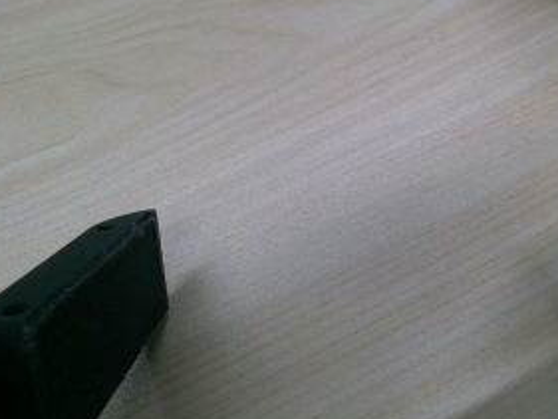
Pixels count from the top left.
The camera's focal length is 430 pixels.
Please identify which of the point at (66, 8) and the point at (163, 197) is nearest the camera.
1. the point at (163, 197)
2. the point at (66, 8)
1

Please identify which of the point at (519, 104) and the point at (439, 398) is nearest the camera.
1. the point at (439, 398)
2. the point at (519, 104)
1

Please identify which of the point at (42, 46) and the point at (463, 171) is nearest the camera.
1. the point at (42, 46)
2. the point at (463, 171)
2

